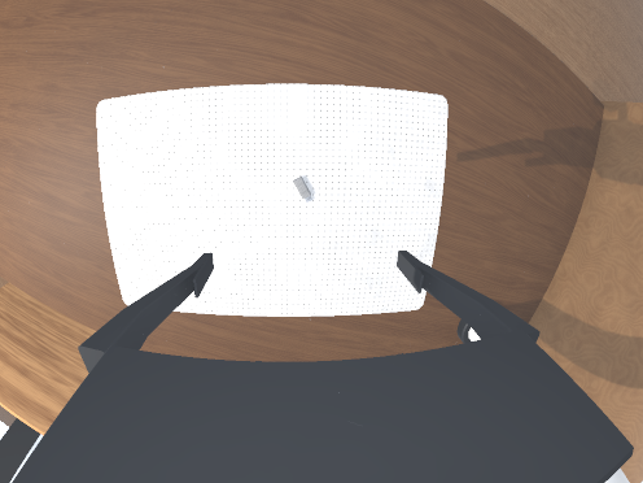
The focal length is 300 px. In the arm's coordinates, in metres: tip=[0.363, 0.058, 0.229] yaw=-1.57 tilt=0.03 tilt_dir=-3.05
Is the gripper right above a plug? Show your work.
Plug: pixel (302, 188)
Where the gripper would land: (295, 185)
Error right in the picture ≈ 0.009 m
Error up in the picture ≈ -0.004 m
Picture right, in the arm's axes = (cos(yaw), sin(yaw)) = (cos(-1.57), sin(-1.57)) = (0.001, -1.000)
Picture up, in the arm's axes = (-sin(yaw), cos(yaw)) = (1.000, 0.001)
Move = error right × picture right + error up × picture up = 0.009 × (0.001, -1.000) + (-0.004) × (1.000, 0.001) = (-0.004, -0.009) m
Goal = tip + move = (0.363, 0.058) + (-0.004, -0.009) = (0.359, 0.049) m
Distance to move = √((-0.004)² + (-0.009)²) = 0.010 m
Lined up (within 0.02 m)? 0.010 < 0.02, so yes
